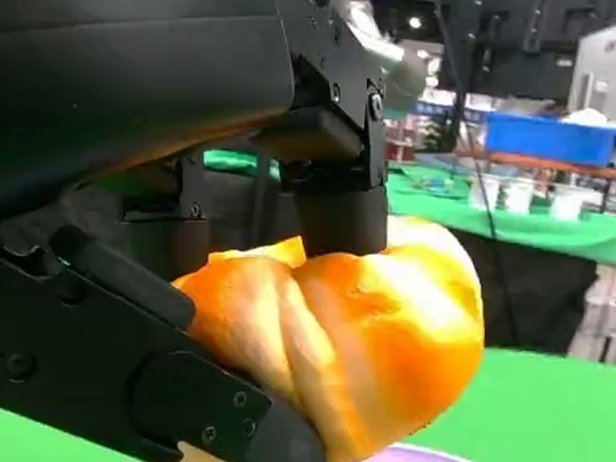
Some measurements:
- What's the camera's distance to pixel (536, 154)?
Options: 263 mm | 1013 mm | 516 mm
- 1013 mm
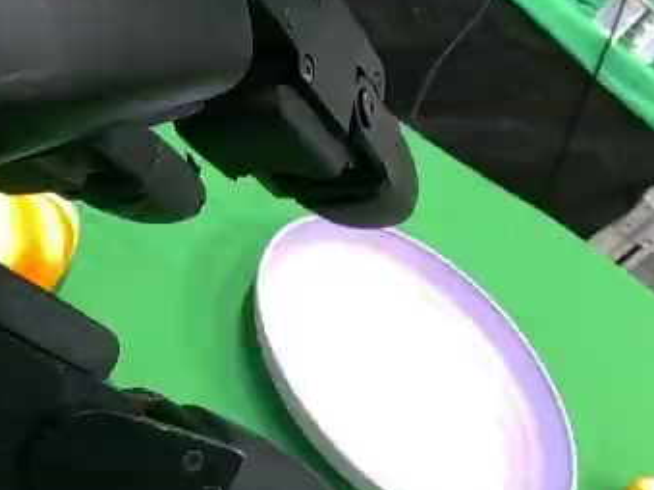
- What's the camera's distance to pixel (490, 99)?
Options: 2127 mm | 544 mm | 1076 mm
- 1076 mm
